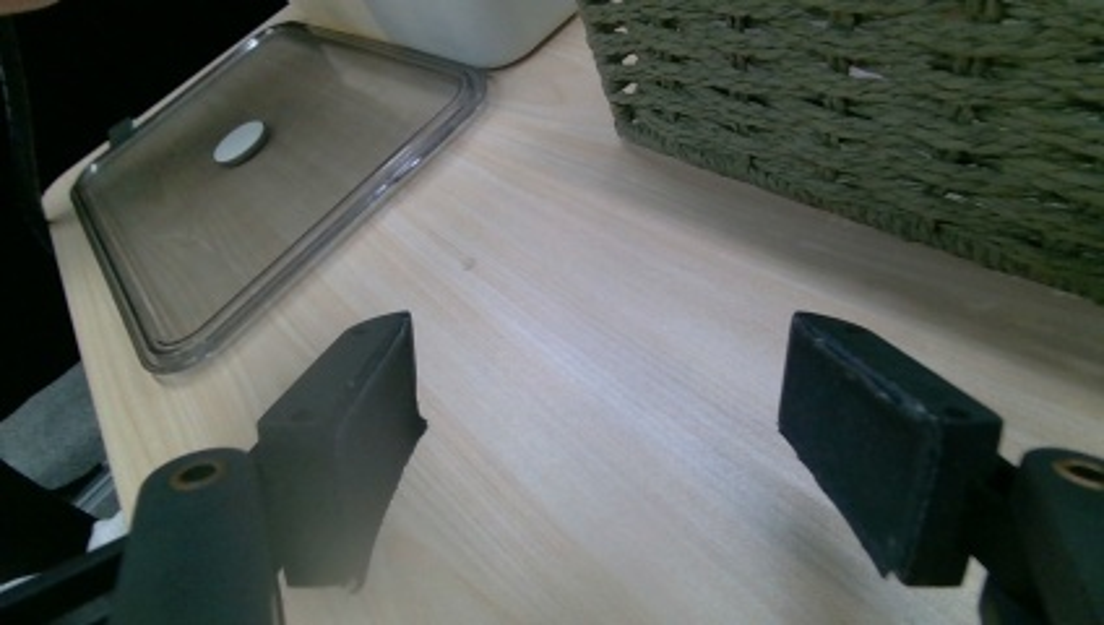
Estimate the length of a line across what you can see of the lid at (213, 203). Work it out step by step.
Actual size ≈ 20.4 cm
Edge pixels: (115, 291), (390, 48)
Apparent size = √((390 - 115)² + (291 - 48)²) = 367 px
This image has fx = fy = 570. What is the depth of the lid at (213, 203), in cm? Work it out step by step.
Depth = focal length × actual size / apparent size = 570 × 20.4 / 367 = 31.7 cm
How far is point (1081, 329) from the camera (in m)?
0.127
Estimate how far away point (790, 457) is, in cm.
13.4
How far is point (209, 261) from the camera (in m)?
0.280
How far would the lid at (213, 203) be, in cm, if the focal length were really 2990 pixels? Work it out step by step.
Depth = focal length × actual size / apparent size = 2990 × 20.4 / 367 = 166.2 cm
